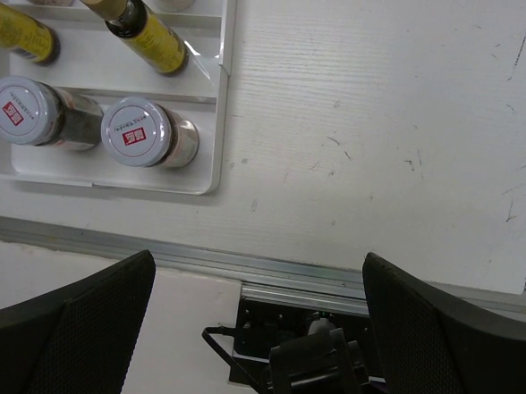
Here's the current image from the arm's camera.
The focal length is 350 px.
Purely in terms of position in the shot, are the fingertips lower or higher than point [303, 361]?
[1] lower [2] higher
2
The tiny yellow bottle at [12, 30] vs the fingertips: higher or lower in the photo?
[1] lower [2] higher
2
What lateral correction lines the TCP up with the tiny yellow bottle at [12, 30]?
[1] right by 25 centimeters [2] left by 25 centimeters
2
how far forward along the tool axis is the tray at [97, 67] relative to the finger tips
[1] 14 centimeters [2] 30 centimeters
2
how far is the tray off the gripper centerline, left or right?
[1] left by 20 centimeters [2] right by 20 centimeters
1
